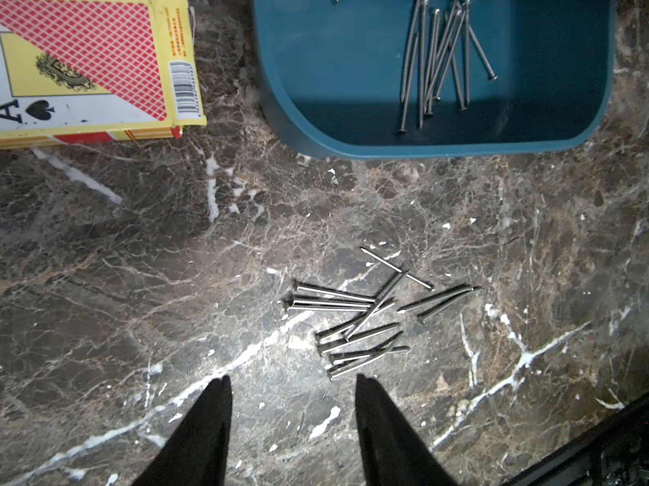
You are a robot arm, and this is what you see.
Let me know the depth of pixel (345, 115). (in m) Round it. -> Close to 0.20 meters.
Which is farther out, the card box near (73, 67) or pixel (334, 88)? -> Probably pixel (334, 88).
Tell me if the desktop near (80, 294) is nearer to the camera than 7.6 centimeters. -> no
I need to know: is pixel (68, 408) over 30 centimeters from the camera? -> no
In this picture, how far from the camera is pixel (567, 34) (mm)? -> 212 millimeters, roughly.
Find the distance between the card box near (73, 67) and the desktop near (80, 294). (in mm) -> 115 millimeters
